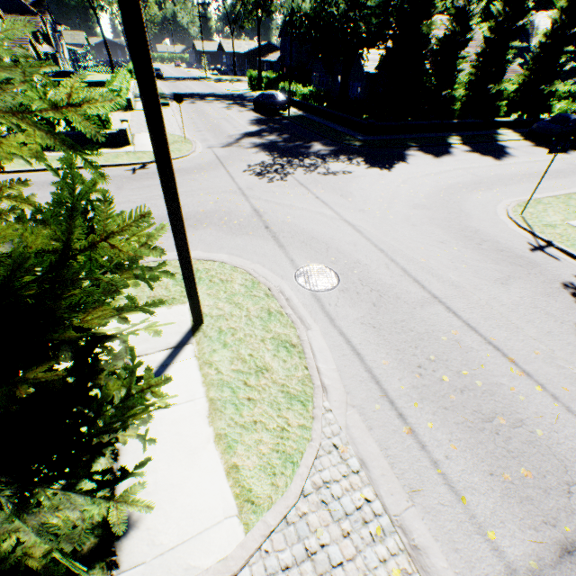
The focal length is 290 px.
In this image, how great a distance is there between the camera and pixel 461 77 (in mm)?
24703

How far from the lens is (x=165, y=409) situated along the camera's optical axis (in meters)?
4.35

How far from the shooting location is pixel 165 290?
21.4ft

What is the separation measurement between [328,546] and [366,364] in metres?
2.69

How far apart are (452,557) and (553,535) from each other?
1333mm

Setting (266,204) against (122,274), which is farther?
(266,204)

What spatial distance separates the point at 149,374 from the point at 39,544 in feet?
3.50

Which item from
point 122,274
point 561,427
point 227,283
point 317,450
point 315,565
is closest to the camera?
point 122,274

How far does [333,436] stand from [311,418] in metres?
0.40

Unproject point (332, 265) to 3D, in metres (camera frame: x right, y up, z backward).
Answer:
(1.19, 0.59, -7.68)

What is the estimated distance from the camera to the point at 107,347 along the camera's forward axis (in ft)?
7.97

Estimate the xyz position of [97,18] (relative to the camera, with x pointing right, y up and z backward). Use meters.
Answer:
(-35.50, 50.28, -53.72)

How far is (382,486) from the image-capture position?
148 inches

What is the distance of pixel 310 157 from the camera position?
52.4 feet

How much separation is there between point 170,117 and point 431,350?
26.5 metres

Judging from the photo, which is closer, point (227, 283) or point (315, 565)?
point (315, 565)

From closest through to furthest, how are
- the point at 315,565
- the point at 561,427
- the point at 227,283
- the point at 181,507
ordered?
the point at 315,565 → the point at 181,507 → the point at 561,427 → the point at 227,283

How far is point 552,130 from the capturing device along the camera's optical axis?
70.6 feet

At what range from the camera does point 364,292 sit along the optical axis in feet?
22.6

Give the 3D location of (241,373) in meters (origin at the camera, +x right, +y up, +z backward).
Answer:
(-0.79, -1.46, -4.89)

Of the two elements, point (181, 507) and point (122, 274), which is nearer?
point (122, 274)

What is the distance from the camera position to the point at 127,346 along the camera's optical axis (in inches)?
97.7

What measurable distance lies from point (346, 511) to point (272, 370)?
2194mm
